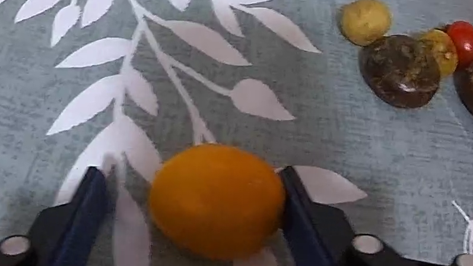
Which one's further back, the red tomato or the orange at (216, 199)?
Answer: The red tomato
Ignore everything else; how wide is the orange at (216, 199) (inches)?
Answer: 1.6 inches
